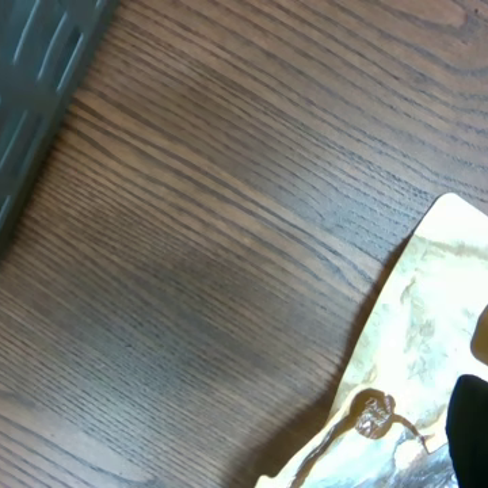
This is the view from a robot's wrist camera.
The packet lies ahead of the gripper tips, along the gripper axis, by 9.4 centimeters.
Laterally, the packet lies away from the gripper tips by 12.6 centimeters right.
